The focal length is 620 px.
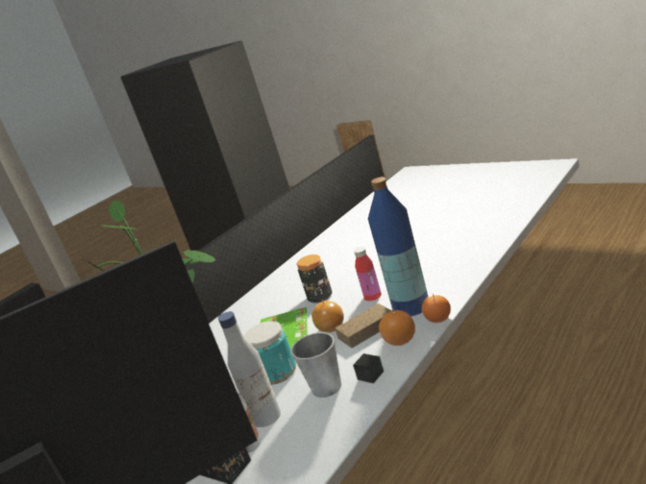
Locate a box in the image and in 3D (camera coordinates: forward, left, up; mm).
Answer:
(361, 326), at (1324, -84, -181)

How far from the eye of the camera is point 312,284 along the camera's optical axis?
150.9 cm

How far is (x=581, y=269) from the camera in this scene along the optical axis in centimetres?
246.2

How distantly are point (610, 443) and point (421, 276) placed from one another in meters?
0.791

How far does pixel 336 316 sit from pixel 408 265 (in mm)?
195

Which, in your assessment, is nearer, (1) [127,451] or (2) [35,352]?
(2) [35,352]

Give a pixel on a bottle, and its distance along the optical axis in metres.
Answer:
(366, 275), 1.443 metres

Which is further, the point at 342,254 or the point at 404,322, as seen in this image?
the point at 342,254

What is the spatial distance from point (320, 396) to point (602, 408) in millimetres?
1015

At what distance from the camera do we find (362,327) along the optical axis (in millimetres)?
1316

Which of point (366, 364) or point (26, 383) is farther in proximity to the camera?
point (366, 364)

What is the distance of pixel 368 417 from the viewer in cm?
109.9

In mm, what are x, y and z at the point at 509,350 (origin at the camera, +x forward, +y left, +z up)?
(2129, -646, -374)

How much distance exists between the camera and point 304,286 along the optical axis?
1.526 m

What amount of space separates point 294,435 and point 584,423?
1.026 metres

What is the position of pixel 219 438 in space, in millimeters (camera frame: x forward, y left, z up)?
(936, 157, -298)

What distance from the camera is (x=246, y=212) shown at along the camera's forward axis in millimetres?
2412

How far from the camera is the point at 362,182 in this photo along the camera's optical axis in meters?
2.289

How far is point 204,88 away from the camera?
87.75 inches
